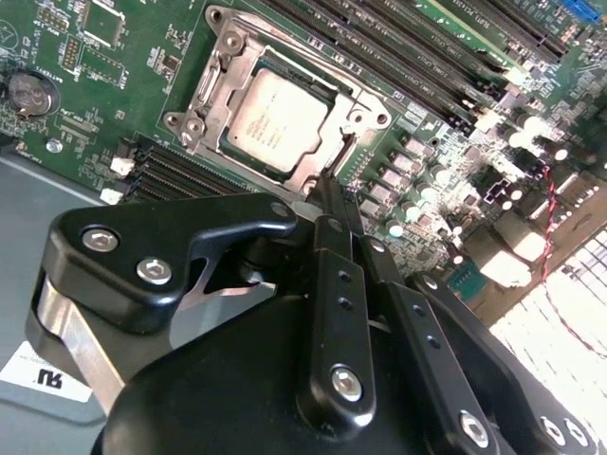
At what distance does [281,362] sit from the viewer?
0.070m

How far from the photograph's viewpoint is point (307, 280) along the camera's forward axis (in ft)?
0.324

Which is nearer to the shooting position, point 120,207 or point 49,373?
point 120,207

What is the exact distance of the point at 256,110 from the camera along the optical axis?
0.186 m

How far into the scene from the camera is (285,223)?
10.9 centimetres

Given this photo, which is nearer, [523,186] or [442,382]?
[442,382]

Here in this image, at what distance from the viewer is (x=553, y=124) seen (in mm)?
196

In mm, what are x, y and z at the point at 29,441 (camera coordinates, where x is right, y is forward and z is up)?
(-87, 118, -69)

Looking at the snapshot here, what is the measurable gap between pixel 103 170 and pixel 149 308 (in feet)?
0.572

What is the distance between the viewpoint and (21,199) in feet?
0.623

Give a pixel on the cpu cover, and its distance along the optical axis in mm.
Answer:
(224, 81), 180 mm

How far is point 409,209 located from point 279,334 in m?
0.155

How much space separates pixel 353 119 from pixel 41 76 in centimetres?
15.8

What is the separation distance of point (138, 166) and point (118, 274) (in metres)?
0.150

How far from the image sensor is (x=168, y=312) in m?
0.071

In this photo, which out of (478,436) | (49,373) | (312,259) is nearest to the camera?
(478,436)

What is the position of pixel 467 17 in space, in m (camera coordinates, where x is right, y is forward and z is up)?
(0.076, 0.171, 0.096)

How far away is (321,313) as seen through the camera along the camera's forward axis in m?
0.077
